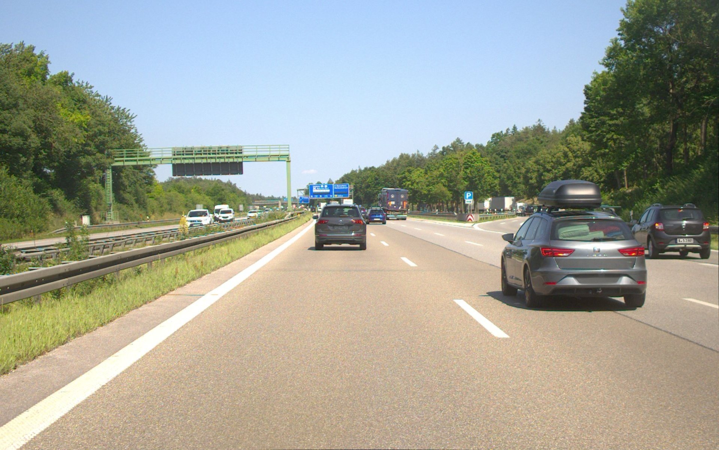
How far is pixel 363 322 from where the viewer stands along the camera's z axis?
1647 centimetres

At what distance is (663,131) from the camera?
77.7m

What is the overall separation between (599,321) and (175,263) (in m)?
11.0

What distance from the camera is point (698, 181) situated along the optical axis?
71040 mm

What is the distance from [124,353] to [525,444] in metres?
5.80

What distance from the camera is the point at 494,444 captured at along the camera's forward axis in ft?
26.6

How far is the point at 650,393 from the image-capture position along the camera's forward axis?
33.7 ft

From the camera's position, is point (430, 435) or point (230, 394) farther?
point (230, 394)

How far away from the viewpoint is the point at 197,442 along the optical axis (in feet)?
26.5

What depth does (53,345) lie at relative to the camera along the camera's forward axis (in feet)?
42.4

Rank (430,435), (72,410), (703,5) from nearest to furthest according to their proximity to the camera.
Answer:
(430,435) → (72,410) → (703,5)

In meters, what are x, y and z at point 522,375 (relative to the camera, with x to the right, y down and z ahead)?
(1.47, 1.37, 11.41)

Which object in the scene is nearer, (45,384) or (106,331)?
(45,384)

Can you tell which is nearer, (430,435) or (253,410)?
(430,435)

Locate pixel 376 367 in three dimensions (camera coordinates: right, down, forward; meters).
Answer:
(0.18, 1.35, 11.88)

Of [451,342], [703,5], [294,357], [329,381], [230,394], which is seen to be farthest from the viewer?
[703,5]

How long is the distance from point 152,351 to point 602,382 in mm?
4656

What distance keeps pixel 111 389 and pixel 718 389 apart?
4.96m

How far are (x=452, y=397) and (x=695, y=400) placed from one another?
1.87 metres

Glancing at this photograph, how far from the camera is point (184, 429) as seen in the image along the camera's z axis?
8.52m

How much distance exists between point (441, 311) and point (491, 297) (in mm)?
2796

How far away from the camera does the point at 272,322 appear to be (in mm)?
16368

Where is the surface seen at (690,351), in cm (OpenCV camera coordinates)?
(340, 133, 1308)
